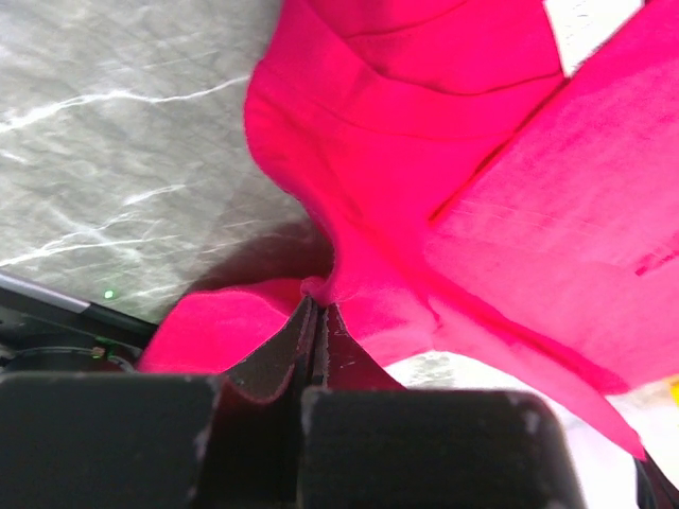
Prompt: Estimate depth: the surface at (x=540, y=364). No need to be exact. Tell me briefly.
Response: Roughly 41 cm from the viewpoint.

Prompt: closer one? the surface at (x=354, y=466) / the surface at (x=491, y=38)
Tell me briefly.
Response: That's the surface at (x=354, y=466).

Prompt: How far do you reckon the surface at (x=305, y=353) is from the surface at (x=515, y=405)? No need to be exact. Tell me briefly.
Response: 6 cm

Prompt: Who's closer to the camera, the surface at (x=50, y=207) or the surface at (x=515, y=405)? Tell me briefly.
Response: The surface at (x=515, y=405) is nearer the lens.

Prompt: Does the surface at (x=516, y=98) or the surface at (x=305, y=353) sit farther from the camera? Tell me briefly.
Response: The surface at (x=516, y=98) is the farther one.

